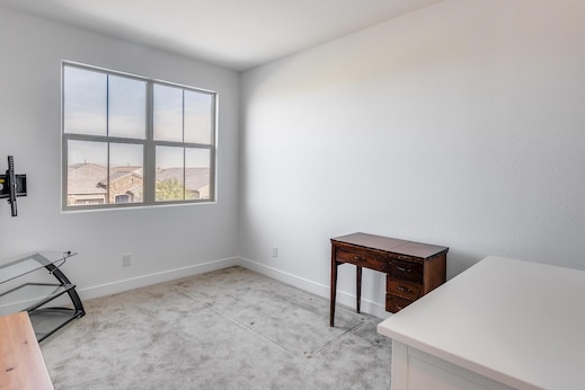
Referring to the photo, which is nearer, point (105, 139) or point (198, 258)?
point (105, 139)

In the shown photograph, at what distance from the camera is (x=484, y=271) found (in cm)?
186

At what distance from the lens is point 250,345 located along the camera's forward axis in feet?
8.23

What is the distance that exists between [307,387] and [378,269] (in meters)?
0.97

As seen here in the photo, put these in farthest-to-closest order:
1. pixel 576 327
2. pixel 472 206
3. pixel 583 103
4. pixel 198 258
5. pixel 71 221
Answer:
pixel 198 258 → pixel 71 221 → pixel 472 206 → pixel 583 103 → pixel 576 327

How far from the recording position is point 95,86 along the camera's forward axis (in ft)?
10.3

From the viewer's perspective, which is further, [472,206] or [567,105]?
[472,206]

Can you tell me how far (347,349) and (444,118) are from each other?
193 cm

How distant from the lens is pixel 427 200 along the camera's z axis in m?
2.76

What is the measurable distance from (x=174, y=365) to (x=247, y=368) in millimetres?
499

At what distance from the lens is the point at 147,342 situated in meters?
2.48

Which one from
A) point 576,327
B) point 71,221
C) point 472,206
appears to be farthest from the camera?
point 71,221

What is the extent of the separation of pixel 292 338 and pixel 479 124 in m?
2.16

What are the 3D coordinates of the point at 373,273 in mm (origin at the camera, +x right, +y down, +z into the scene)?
(733, 711, 3084)

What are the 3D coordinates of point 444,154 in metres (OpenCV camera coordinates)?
(1.19, -0.32, 2.65)

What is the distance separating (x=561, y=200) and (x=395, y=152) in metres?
1.16

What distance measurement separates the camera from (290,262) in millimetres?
3858

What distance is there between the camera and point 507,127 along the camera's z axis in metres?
2.35

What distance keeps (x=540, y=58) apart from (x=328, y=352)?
2.48 meters

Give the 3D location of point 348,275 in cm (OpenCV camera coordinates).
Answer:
(54, 79, 330)

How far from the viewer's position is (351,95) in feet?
10.4

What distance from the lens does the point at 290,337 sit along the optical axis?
2646mm

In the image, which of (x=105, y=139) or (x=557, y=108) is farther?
(x=105, y=139)
